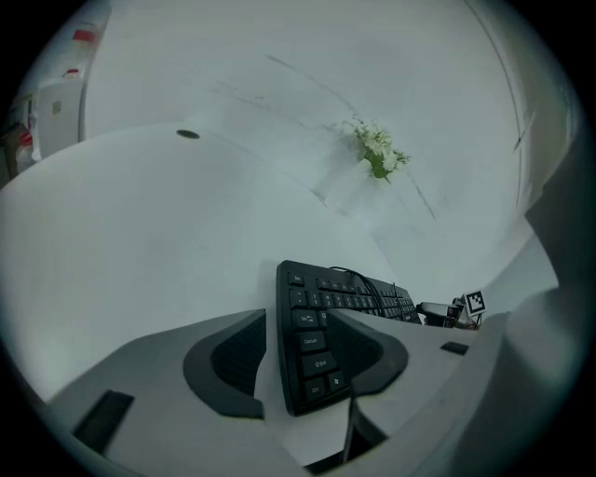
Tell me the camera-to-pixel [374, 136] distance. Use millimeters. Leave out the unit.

326

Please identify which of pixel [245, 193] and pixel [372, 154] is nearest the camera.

pixel [245, 193]

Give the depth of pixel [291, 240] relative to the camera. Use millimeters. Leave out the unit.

264

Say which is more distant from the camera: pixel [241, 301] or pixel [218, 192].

pixel [218, 192]

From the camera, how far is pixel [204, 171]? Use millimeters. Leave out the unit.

226

